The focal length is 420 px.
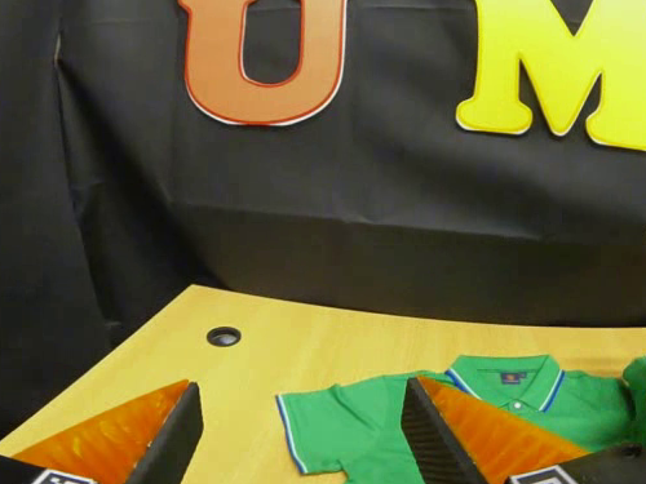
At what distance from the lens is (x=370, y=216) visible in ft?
2.00

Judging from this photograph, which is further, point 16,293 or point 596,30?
point 16,293

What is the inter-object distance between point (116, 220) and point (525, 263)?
2.317 feet

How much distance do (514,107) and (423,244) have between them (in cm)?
26.7

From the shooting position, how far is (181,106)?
2.068 ft

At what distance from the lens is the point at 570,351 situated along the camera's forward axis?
1.755 feet

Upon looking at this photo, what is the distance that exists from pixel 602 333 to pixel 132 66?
0.96 m

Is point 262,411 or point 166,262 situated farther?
point 166,262

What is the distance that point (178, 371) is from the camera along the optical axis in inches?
20.10

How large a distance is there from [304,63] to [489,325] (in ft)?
1.81

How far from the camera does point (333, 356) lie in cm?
55.8

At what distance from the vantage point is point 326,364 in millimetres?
543

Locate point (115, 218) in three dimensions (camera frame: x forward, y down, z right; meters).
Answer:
(0.695, -0.045, -0.383)

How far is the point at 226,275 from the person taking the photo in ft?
2.36

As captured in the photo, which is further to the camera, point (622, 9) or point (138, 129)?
point (138, 129)

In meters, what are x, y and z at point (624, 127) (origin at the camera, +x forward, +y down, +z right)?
(0.465, -0.183, 0.446)

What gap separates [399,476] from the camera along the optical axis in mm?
342

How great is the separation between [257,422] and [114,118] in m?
0.58

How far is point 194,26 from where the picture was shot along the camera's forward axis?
584mm

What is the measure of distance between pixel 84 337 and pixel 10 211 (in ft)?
1.05

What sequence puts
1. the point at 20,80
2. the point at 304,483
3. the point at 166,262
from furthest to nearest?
the point at 166,262 → the point at 20,80 → the point at 304,483

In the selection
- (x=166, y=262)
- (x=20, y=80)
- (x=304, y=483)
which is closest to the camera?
(x=304, y=483)

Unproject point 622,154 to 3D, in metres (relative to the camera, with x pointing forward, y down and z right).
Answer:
(0.483, -0.140, 0.446)
